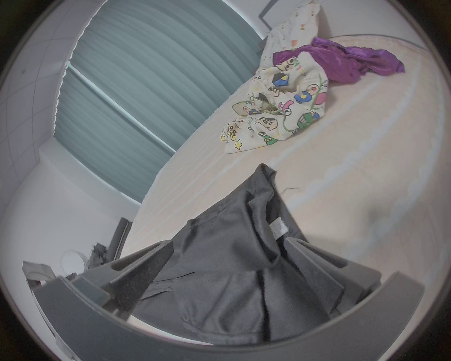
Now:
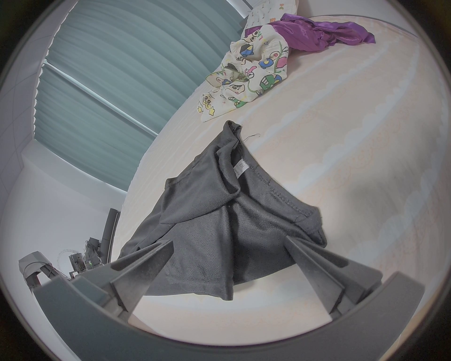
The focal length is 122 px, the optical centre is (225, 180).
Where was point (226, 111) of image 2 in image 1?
[255, 147]
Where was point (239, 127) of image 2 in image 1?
[274, 172]
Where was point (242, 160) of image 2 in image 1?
[280, 219]
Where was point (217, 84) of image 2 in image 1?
[243, 112]
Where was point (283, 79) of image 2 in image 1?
[320, 117]
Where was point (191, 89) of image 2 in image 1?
[210, 109]
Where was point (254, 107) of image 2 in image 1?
[290, 150]
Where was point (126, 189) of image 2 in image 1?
[140, 201]
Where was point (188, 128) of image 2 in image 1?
[210, 155]
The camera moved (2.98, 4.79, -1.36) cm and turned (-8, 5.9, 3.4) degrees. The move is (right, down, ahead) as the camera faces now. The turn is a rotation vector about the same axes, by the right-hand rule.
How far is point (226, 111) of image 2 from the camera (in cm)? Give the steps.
In image 1: (255, 147)
Lens distortion: too large to triangulate
Depth ≈ 24.9 cm
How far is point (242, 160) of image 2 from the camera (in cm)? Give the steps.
In image 1: (280, 219)
Lens distortion: too large to triangulate
Depth ≈ 15.1 cm
